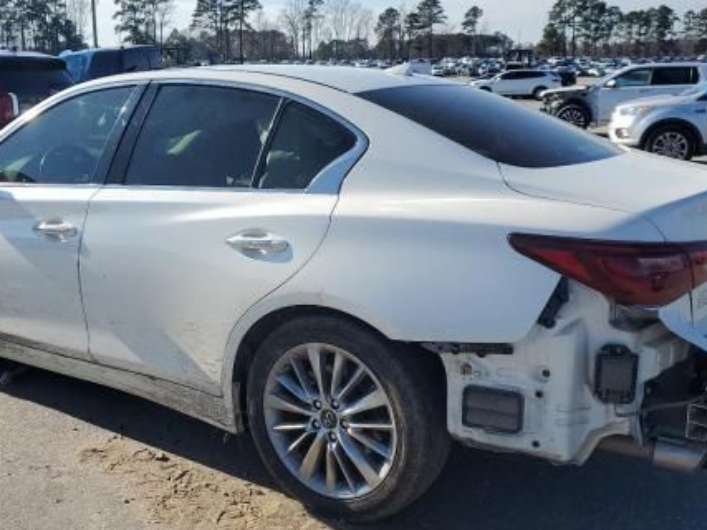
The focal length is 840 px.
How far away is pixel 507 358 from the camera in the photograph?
2711 mm

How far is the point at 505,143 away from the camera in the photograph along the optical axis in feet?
10.7

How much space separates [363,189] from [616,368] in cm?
104

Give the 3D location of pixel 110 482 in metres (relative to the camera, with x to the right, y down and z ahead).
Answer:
(-1.00, 0.90, 3.40)

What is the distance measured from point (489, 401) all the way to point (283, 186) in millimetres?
1119

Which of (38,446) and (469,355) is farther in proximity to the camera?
(38,446)

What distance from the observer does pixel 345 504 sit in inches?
122

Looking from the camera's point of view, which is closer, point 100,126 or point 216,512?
point 216,512

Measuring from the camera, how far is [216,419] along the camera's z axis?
338 centimetres

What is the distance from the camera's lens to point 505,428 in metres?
2.75

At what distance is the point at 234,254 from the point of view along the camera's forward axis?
3.16m

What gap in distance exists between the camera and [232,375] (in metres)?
3.26

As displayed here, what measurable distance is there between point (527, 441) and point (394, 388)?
0.46 m

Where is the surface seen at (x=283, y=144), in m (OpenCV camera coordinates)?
(-0.27, -0.47, 3.30)

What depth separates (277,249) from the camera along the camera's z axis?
3056 mm

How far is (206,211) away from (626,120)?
12.5 metres

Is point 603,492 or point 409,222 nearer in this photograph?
point 409,222

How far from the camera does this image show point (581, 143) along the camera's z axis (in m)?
3.72

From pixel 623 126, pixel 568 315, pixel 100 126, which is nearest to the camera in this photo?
pixel 568 315

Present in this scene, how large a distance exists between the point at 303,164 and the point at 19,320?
168 cm

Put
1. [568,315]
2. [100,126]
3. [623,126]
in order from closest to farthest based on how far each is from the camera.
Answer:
[568,315], [100,126], [623,126]

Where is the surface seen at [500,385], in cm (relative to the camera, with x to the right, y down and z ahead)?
(47, 38, 273)

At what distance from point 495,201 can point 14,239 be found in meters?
2.28
